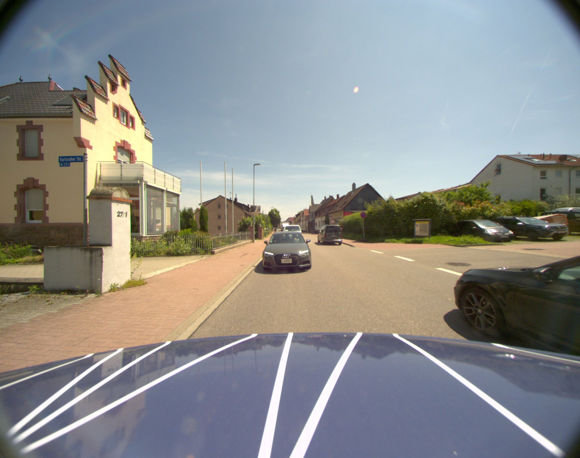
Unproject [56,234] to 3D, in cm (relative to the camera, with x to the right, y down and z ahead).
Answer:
(-1348, 16, 1170)

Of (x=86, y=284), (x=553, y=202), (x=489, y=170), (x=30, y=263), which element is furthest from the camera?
(x=489, y=170)

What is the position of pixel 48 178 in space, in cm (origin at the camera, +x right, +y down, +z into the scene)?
(-1396, -304, 1172)

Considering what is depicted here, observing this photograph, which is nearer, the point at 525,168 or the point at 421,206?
the point at 421,206

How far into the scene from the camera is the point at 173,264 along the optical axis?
925cm

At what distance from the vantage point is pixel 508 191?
1386 inches

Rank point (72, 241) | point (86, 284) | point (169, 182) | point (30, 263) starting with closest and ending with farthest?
point (86, 284)
point (30, 263)
point (72, 241)
point (169, 182)

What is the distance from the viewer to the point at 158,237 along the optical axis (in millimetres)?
13856

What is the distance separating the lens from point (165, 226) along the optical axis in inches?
574

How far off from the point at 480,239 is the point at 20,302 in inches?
812

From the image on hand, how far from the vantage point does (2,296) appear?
4.77 m

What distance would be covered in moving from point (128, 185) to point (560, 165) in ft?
182

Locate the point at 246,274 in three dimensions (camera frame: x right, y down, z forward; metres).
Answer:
(-1.64, 1.56, 7.39)

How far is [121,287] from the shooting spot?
502 centimetres

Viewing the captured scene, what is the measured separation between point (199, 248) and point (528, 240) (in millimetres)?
21741

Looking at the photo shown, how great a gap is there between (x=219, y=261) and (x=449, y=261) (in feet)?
34.5

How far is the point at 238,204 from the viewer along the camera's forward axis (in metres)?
54.5

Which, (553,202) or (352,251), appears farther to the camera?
(553,202)

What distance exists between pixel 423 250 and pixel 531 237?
26.4ft

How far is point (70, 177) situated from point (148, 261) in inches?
289

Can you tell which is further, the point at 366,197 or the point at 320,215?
the point at 320,215

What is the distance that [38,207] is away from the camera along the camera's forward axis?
12.0 metres

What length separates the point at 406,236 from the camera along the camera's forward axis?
1825 cm
